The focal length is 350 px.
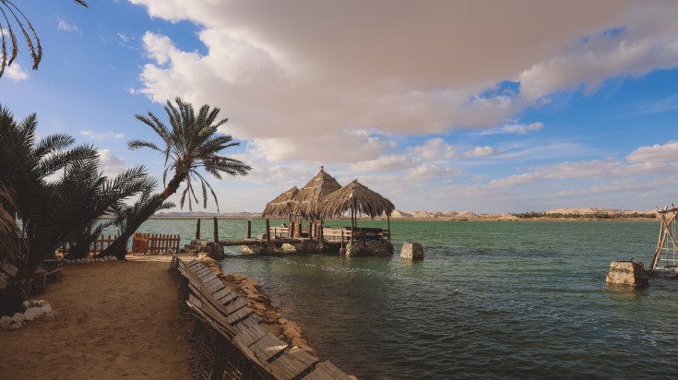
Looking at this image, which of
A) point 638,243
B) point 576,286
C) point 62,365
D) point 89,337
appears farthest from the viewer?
point 638,243

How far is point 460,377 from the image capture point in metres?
6.46

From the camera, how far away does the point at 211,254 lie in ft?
74.7

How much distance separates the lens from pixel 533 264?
2250 centimetres

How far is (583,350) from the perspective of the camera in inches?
307

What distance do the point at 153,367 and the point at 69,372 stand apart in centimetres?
108

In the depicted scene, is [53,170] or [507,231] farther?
[507,231]

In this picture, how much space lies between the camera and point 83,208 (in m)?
9.23

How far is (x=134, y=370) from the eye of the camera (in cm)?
514

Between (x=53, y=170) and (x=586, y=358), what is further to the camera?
(x=53, y=170)

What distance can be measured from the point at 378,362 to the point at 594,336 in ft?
19.4

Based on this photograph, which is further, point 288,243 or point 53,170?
point 288,243

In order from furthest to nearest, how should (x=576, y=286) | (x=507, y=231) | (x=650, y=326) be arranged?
(x=507, y=231) > (x=576, y=286) > (x=650, y=326)

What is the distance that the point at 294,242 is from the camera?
89.9 feet

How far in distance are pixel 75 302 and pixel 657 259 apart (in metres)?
24.4

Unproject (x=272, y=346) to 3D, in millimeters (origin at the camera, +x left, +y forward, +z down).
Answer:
(920, 4867, 2166)

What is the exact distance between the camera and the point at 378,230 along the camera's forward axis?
2733 cm

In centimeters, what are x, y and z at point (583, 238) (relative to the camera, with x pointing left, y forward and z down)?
(-3392, 4875, 672)

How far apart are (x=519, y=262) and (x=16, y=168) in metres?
25.3

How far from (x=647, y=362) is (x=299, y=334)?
7.23 meters

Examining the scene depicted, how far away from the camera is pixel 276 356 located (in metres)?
4.62

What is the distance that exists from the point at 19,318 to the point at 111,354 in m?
2.54

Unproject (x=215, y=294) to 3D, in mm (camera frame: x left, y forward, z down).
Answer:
(2714, 7715, 2299)
